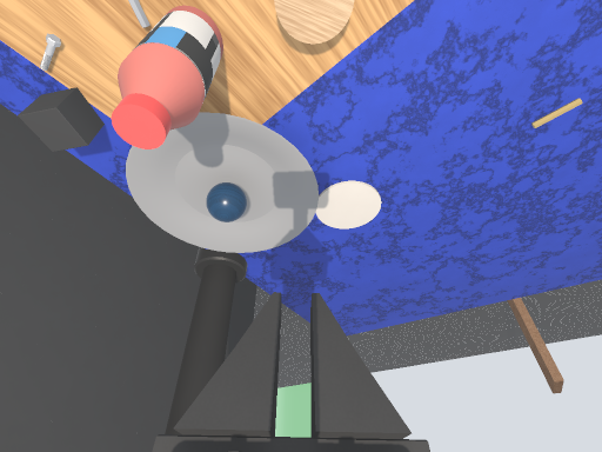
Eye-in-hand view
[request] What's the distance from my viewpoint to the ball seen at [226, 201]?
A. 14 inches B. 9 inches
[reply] A
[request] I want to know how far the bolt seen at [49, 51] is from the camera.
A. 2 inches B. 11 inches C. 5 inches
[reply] B
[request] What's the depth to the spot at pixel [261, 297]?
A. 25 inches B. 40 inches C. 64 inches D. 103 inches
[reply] D
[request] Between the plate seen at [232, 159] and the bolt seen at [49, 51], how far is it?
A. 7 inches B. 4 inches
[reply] A
